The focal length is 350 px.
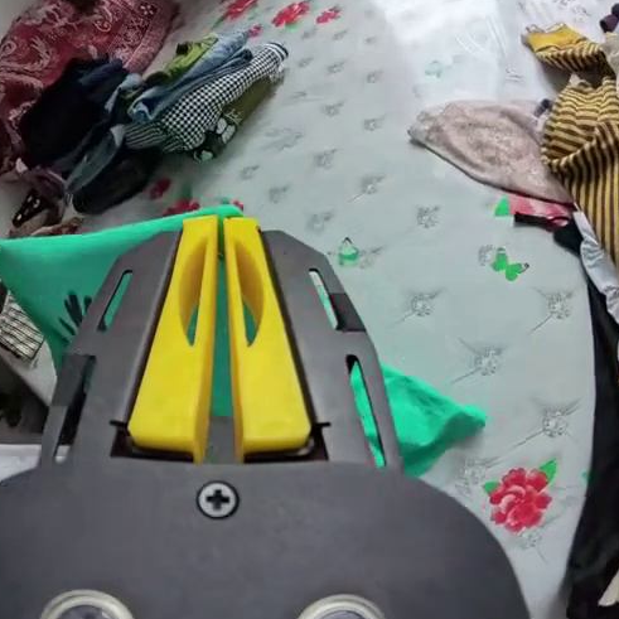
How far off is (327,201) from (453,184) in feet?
0.726

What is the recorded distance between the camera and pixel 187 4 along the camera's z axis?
1297 mm

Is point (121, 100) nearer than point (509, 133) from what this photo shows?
No

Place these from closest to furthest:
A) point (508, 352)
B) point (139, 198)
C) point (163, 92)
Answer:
point (508, 352)
point (163, 92)
point (139, 198)

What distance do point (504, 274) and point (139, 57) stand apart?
1.646 meters

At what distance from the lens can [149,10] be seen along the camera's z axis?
3.950 ft

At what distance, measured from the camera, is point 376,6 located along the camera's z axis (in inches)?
28.31

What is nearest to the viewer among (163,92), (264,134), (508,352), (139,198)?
(508,352)

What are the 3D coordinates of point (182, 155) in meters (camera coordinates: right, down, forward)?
(-0.347, -0.428, 0.878)

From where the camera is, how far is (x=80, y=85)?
639 mm

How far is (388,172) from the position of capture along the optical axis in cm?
58.5

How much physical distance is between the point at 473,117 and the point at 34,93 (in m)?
1.543

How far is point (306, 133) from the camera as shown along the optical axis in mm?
696

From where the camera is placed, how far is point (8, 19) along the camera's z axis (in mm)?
899

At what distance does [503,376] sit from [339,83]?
65.9cm

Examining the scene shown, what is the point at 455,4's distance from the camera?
0.609 meters

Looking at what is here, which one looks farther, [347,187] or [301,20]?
[301,20]

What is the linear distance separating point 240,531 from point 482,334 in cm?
47.7

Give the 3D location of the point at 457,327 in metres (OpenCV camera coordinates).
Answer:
(0.200, 0.030, 0.478)

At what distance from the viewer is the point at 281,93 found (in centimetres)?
77.2

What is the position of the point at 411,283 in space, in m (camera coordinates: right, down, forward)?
(0.150, -0.034, 0.521)

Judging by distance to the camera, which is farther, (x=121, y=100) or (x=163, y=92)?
(x=121, y=100)

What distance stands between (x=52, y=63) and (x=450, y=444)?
5.894 ft
